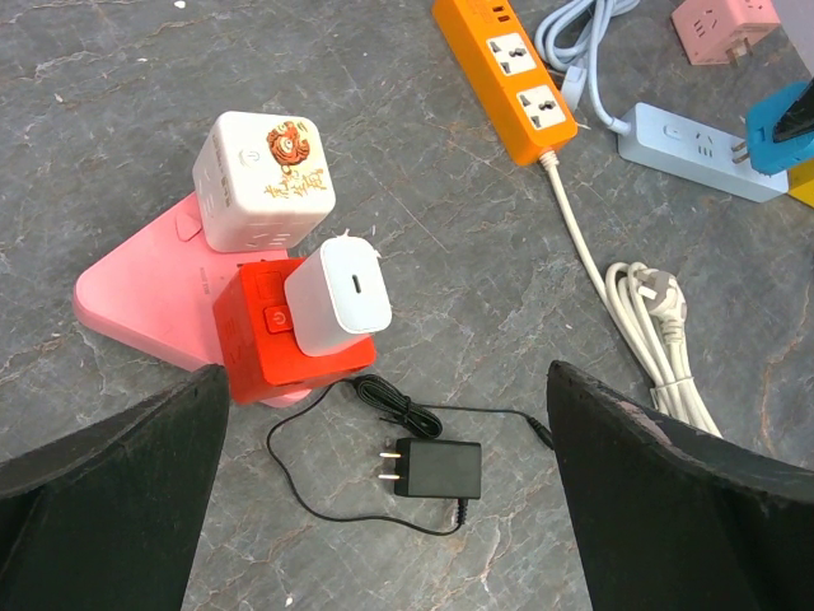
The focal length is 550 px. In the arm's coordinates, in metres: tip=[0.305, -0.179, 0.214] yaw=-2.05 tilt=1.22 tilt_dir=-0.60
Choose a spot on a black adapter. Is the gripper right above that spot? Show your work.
Black adapter: pixel (438, 465)
Spot straight below the gripper: (289, 439)
Gap right in the picture ≈ 0.086 m
Gap up in the picture ≈ -0.016 m
Picture right, in the arm's axes = (cos(yaw), sin(yaw)) = (cos(-2.05), sin(-2.05)) = (-0.461, -0.887)
Picture up, in the arm's axes = (-sin(yaw), cos(yaw)) = (0.887, -0.461)
Move = gap right * picture right + gap up * picture up = 0.086 * (-0.461, -0.887) + (-0.016) * (0.887, -0.461) = (-0.054, -0.069) m
New position = tip + move = (0.305, -0.179) + (-0.054, -0.069) = (0.251, -0.248) m
Distance to move = sqrt((-0.054)^2 + (-0.069)^2) = 0.088 m
Lined up (within 0.02 m)? 0.088 >= 0.02, so no
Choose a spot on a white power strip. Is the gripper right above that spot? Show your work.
White power strip: pixel (670, 143)
Spot straight below the gripper: (289, 439)
Gap right in the picture ≈ 0.308 m
Gap up in the picture ≈ 0.249 m
Picture right, in the arm's axes = (cos(yaw), sin(yaw)) = (cos(-2.05), sin(-2.05)) = (-0.461, -0.887)
Picture up, in the arm's axes = (-sin(yaw), cos(yaw)) = (0.887, -0.461)
Move = gap right * picture right + gap up * picture up = 0.308 * (-0.461, -0.887) + 0.249 * (0.887, -0.461) = (0.079, -0.388) m
New position = tip + move = (0.305, -0.179) + (0.079, -0.388) = (0.384, -0.567) m
Distance to move = sqrt(0.079^2 + (-0.388)^2) = 0.396 m
Lined up (within 0.02 m)? 0.396 >= 0.02, so no
